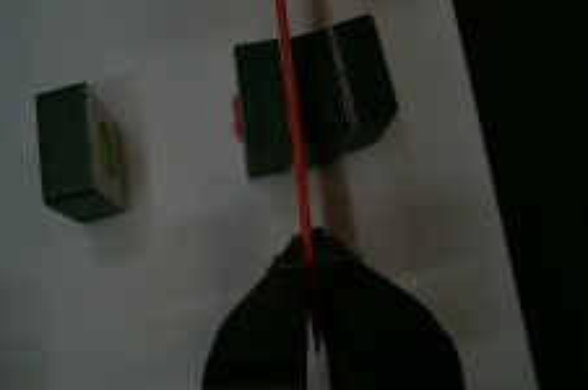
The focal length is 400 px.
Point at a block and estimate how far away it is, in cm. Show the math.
Position in the image: (79, 146)
Edge pixels: (39, 156), (117, 150)
Apparent size = sqrt((117 - 39)^2 + (156 - 150)^2) = 78 px
Actual size: about 3.1 cm
Depth = focal length * actual size / apparent size = 400 * 3.1 / 78 = 15.9 cm
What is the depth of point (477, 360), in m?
0.179
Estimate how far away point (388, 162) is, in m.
0.193
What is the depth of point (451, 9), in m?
0.207
